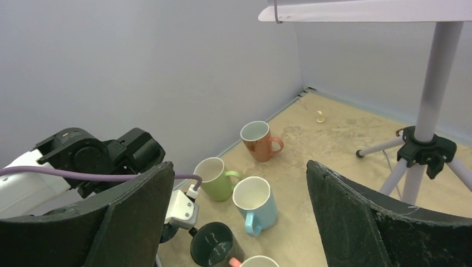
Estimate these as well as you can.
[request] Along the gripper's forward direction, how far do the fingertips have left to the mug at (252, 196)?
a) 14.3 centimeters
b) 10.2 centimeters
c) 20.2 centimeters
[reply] c) 20.2 centimeters
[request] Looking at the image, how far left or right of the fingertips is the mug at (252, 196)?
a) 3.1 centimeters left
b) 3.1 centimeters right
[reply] b) 3.1 centimeters right
